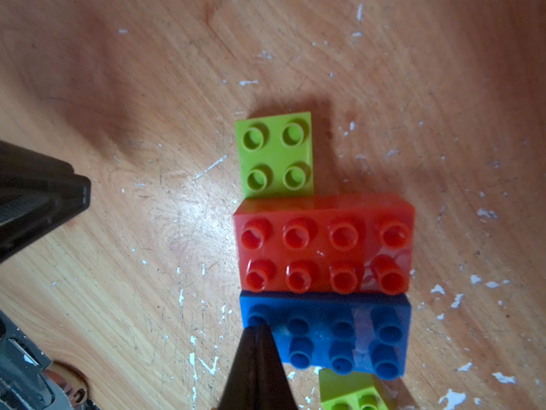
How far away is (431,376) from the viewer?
14.6 cm

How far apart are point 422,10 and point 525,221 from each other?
99 mm

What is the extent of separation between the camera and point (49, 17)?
115mm

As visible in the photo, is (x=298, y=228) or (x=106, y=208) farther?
(x=106, y=208)

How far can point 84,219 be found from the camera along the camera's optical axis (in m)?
0.14

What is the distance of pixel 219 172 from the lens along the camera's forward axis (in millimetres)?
126

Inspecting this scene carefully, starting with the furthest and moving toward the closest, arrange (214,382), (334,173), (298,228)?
(214,382)
(334,173)
(298,228)

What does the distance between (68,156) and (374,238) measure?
0.17 metres

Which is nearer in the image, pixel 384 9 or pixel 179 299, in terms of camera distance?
pixel 384 9

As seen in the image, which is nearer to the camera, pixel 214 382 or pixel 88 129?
pixel 88 129

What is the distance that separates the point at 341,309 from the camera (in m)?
0.09

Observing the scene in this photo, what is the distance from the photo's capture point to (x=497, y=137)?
109mm

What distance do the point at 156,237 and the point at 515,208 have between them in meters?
0.18

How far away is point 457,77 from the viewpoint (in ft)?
0.34

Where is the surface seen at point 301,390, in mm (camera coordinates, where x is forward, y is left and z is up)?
(159, -18, -113)

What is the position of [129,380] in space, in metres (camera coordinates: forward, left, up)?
(0.181, 0.112, -0.128)

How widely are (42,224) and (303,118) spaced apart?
11.9cm

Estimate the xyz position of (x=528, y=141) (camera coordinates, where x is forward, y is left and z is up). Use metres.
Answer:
(0.108, -0.107, 0.025)

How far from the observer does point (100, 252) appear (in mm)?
150

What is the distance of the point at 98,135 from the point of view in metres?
0.13

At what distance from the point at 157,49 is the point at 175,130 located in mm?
36

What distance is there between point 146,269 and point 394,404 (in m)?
0.17

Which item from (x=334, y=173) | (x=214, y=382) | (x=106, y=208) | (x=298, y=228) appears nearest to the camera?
(x=298, y=228)
